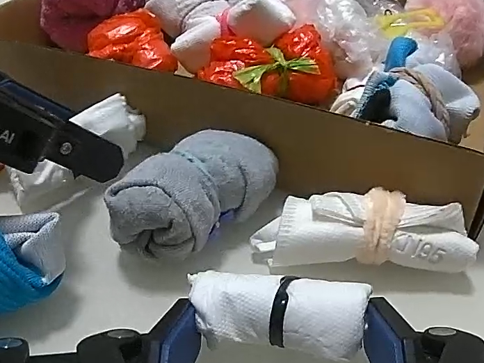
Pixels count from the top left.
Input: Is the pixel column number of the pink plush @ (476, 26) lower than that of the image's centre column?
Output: no
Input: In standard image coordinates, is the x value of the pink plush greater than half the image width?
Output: yes
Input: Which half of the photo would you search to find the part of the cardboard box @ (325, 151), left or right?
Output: right
